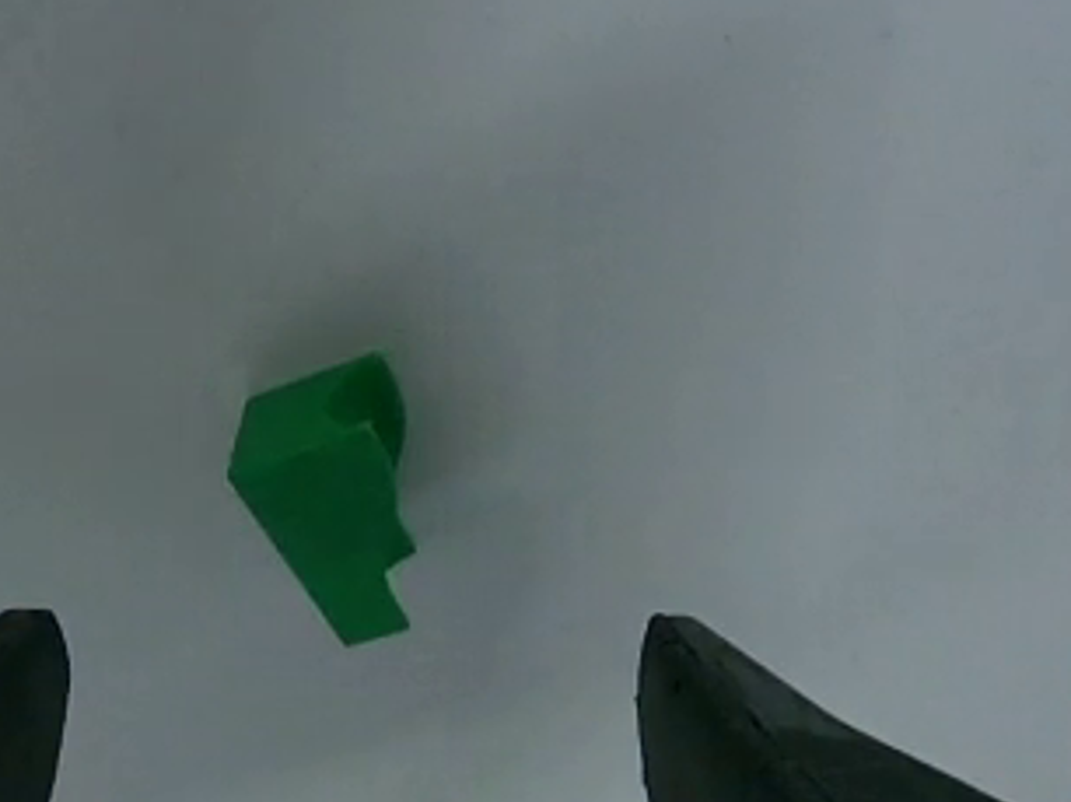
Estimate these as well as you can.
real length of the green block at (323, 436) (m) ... 0.033
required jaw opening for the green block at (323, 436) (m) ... 0.018
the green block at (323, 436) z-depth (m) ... 0.162
